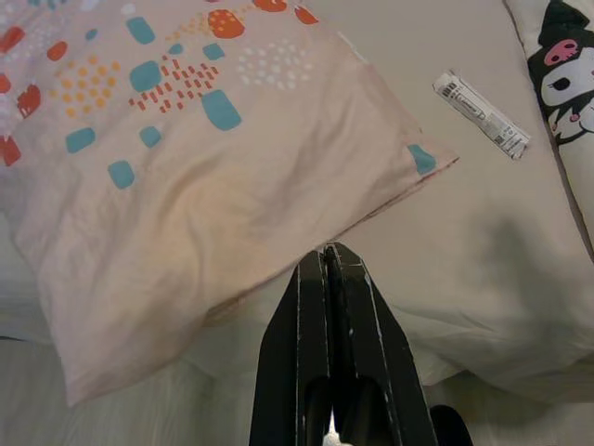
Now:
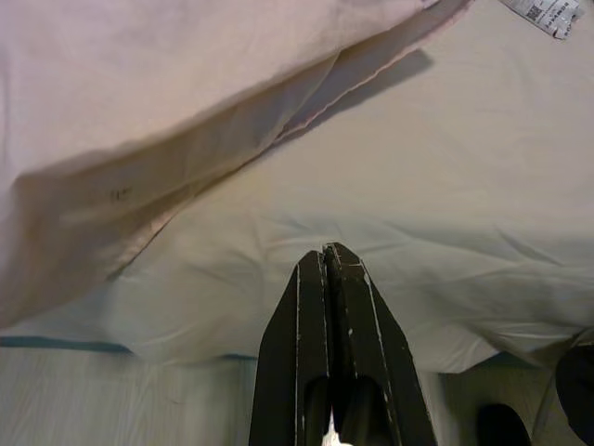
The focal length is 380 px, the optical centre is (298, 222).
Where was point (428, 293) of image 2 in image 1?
[413, 342]
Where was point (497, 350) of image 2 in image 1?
[459, 370]
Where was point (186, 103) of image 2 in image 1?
[286, 259]
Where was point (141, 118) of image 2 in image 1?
[263, 271]
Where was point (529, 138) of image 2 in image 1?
[485, 245]
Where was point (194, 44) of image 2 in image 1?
[291, 225]
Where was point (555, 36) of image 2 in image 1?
[512, 158]
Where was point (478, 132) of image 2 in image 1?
[452, 239]
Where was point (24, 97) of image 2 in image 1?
[207, 266]
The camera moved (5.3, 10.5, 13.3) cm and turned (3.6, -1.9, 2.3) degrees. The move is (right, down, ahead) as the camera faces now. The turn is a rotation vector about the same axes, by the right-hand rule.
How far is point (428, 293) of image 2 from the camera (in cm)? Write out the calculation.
In image 1: (413, 342)
Lens distortion: small
Without the rotation = (413, 342) rotated by (-3.6, 1.9, -2.3) degrees = (435, 365)
Disparity in y = 365 − 293 = 72 px
Pixels from centre = 365 − 222 = 143 px
Depth = (focal length × move down − pixels from centre × move ahead) / disparity = (380 × 10.5 − 143 × 13.3) / 72 = (3990 − 1901.9) / 72 = 2088.1 / 72 = 29.0 cm
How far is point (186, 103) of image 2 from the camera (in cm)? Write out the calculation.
In image 1: (286, 259)
Lens distortion: small
Without the rotation = (286, 259) rotated by (-3.6, 1.9, -2.3) degrees = (301, 283)
Disparity in y = 283 − 103 = 180 px
Pixels from centre = 283 − 222 = 61 px
Depth = (focal length × move down − pixels from centre × move ahead) / disparity = (380 × 10.5 − 61 × 13.3) / 180 = (3990 − 811.3) / 180 = 3178.7 / 180 = 17.7 cm
